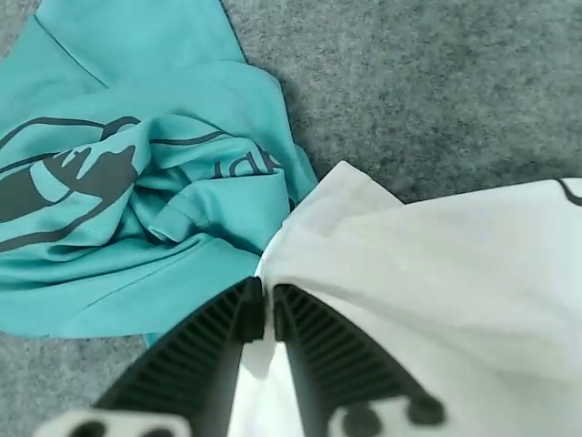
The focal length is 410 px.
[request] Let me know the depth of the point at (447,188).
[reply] 18cm from the camera.
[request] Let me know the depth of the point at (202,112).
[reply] 19cm from the camera.
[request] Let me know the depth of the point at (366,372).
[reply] 9cm from the camera.
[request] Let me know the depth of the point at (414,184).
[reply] 18cm from the camera.
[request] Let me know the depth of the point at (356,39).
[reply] 17cm from the camera.
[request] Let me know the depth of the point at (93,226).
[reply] 18cm from the camera.
